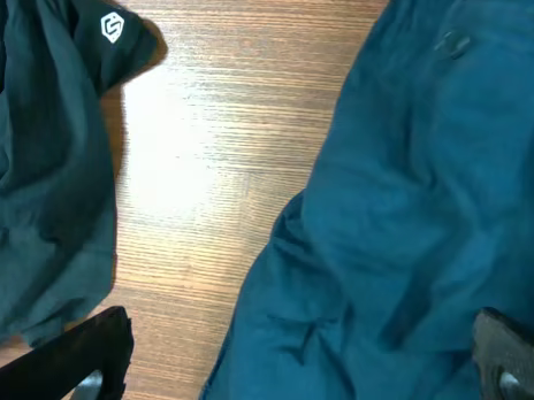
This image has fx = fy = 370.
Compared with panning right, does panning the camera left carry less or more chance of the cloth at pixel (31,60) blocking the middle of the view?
more
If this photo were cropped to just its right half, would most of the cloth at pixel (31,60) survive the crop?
no
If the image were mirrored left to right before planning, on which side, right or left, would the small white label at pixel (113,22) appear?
right
